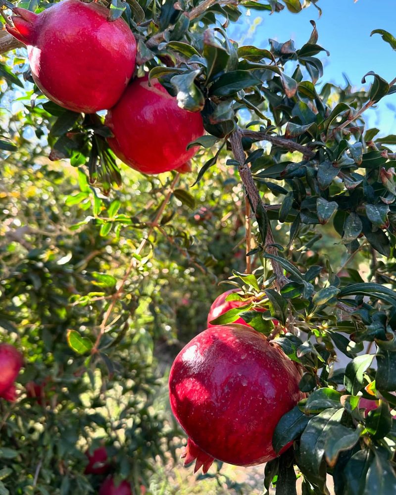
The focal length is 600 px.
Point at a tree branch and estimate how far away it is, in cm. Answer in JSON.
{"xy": [254, 199], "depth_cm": 44.2}
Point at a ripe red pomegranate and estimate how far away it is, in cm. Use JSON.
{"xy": [231, 395], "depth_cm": 40.6}
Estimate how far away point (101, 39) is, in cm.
41.9
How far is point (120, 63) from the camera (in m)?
0.431
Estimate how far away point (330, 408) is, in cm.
36.7
